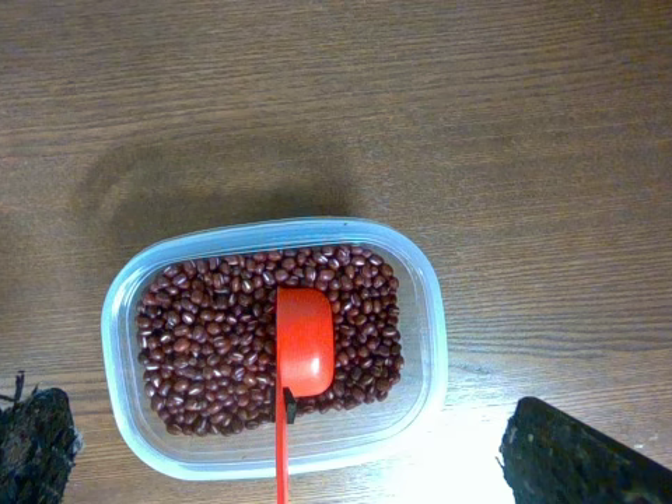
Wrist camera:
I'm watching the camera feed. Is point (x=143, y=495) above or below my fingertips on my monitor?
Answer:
Point (x=143, y=495) appears below the fingertips in the photo.
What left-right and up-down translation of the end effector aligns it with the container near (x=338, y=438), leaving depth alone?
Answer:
Needs 2.1 cm right and 10.8 cm down to point at the container near (x=338, y=438).
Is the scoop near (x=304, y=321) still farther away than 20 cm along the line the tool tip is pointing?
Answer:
no
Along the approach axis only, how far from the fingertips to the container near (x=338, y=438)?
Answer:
Close to 9.5 cm.
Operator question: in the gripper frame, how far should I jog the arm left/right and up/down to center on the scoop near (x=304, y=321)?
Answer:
To center the scoop near (x=304, y=321) on the tool axis, the gripper moves 0.4 cm right and 5.2 cm down.
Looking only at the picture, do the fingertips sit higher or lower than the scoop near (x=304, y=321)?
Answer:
The fingertips are lower in the picture.
